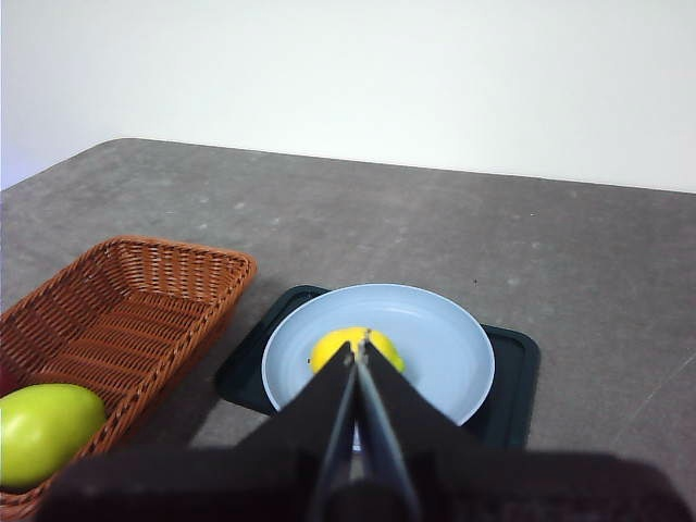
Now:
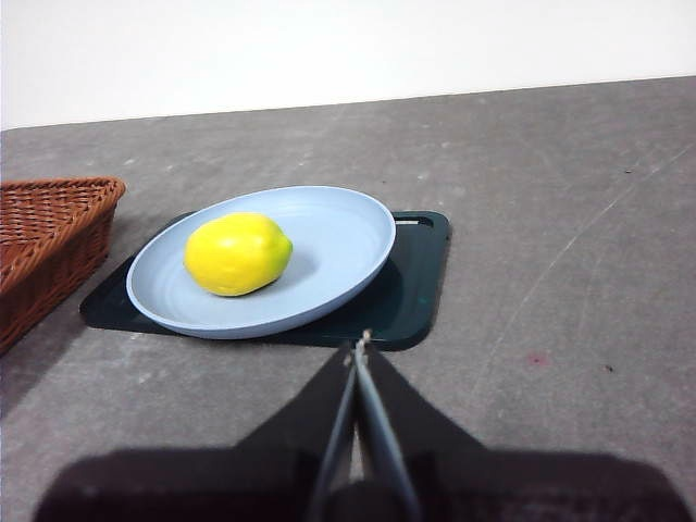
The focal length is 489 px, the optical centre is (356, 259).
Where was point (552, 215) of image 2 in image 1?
[635, 360]
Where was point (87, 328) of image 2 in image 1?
[220, 400]
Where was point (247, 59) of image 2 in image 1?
[353, 116]
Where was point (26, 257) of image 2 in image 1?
[185, 341]
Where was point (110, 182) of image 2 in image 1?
[245, 261]
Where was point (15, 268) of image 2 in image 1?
[178, 352]
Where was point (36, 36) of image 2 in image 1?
[162, 64]
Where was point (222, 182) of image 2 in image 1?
[325, 249]
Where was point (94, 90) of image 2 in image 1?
[207, 119]
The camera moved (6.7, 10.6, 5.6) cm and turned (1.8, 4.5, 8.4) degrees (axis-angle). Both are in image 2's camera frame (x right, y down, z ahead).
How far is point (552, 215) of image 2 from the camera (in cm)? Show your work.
Match in image 1: (635, 360)
Lens distortion: small
With the camera's turn undone = (635, 360) rotated by (-1.8, -4.5, -8.4) degrees = (600, 334)
Disparity in y = 334 - 215 = 119 px
Pixels from centre = 334 - 259 = 75 px
Depth = (focal length × move down - pixels from centre × move ahead) / disparity = (489 × 10.6 - 75 × 5.6) / 119 = (5183.4 - 420) / 119 = 4763.4 / 119 = 40.0 cm
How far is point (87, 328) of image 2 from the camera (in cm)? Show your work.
Match in image 1: (220, 400)
Lens distortion: small
With the camera's turn undone = (220, 400) rotated by (-1.8, -4.5, -8.4) degrees = (200, 442)
Disparity in y = 442 - 328 = 114 px
Pixels from centre = 442 - 259 = 183 px
Depth = (focal length × move down - pixels from centre × move ahead) / disparity = (489 × 10.6 - 183 × 5.6) / 114 = (5183.4 - 1024.8) / 114 = 4158.6 / 114 = 36.5 cm
